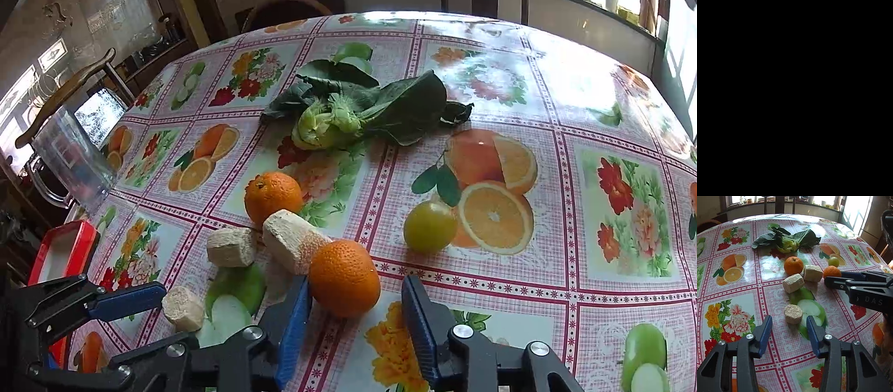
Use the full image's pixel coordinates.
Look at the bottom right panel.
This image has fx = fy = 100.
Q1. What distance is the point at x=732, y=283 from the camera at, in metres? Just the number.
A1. 0.149

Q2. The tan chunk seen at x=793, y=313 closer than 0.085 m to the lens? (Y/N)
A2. N

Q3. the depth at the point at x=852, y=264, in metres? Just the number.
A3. 0.231

